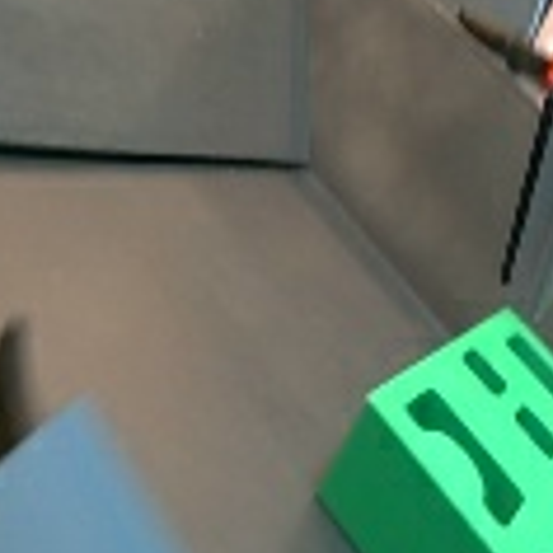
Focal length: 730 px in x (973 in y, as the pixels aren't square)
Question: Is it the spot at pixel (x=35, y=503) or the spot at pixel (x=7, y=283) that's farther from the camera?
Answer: spot at pixel (x=7, y=283)

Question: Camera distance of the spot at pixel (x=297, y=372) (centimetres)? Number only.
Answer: 42.1

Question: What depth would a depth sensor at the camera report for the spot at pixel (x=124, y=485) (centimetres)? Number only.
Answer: 16.7

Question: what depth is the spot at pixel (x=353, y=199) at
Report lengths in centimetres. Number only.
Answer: 61.3

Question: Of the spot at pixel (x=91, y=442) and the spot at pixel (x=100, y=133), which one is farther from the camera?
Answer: spot at pixel (x=100, y=133)

